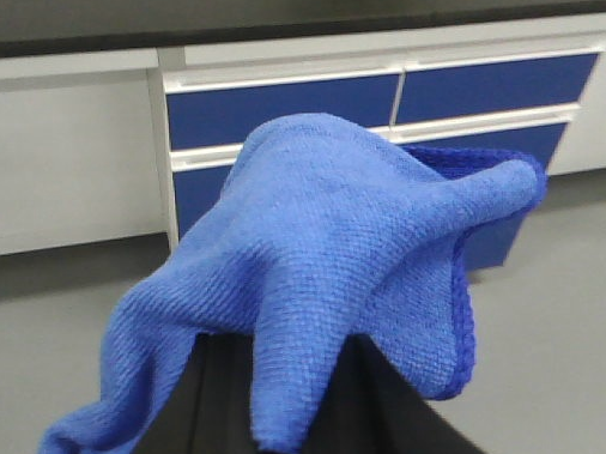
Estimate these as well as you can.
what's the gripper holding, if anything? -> a blue cloth
For this photo, is the surface at (228, 330) or the surface at (35, 43) closer to the camera? -> surface at (228, 330)
If I'm looking through this camera, how far away is the blue cloth at (343, 240)? Measure in mm. Just the number. -> 106
Tell me the distance from the camera to the surface at (461, 71). Measure in mm. Just the number. -> 1060
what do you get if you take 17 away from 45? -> 45 minus 17 is 28.
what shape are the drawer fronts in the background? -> long flat rectangles
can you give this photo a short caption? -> fuzzy fabric held up in a lab-like room
